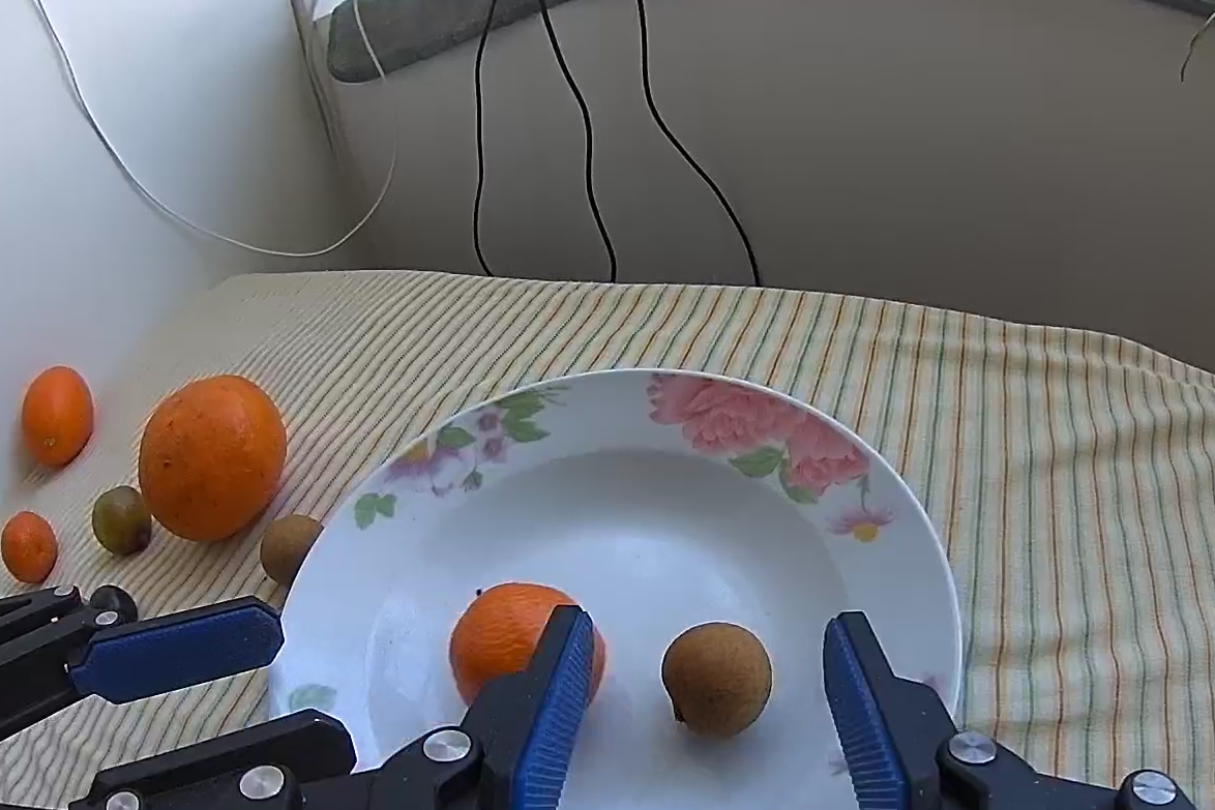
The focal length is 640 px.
Q1. Depth to the brown fruit near column 718, row 671, please. Measure in centimetres.
A1. 13.2 centimeters

Q2. Let's figure out how wide the brown fruit near column 718, row 671 is. Measure in centimetres.
A2. 2.3 centimeters

Q3. Measure the floral plate near column 673, row 499 to the brown fruit near column 718, row 671, straight line. Measure in centimetres.
A3. 7.1 centimeters

